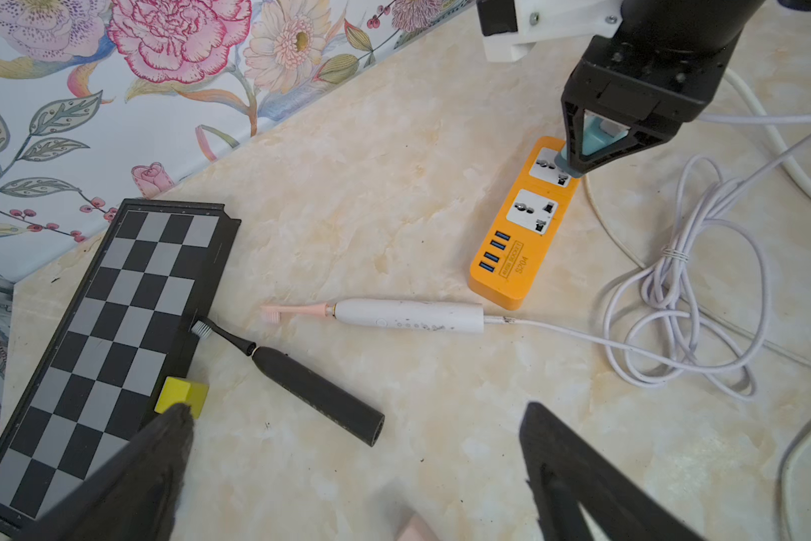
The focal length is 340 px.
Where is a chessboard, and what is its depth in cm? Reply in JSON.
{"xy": [100, 344], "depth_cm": 34.9}
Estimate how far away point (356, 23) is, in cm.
46.0
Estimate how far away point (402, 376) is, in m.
0.300
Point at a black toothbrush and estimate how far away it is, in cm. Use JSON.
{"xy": [313, 392], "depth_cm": 29.1}
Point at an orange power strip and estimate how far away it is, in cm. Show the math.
Position in the image: (524, 231)
Edges: (488, 299), (556, 169)
Apparent size = sqrt((556 - 488)^2 + (299 - 169)^2) = 147 px
True size ≈ 13.0 cm
Depth = focal length * true size / apparent size = 340 * 13.0 / 147 = 30.1 cm
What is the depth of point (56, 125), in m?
0.386
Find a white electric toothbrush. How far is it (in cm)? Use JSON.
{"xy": [406, 316], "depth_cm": 30.2}
